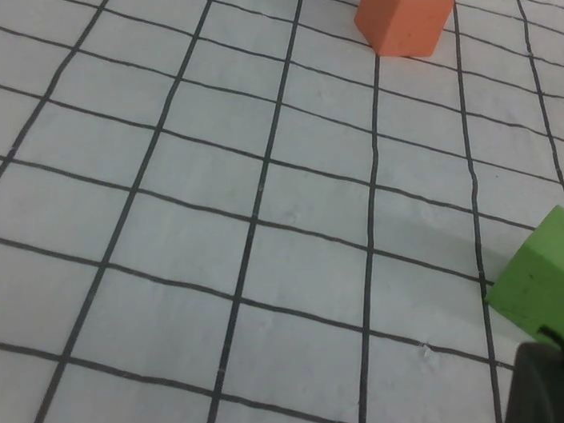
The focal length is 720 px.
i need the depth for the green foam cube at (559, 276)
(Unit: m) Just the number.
0.264
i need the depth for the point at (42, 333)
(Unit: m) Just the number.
0.228
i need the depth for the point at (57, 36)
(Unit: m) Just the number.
0.345
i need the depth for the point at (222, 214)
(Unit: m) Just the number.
0.287
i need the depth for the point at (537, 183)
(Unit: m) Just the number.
0.360
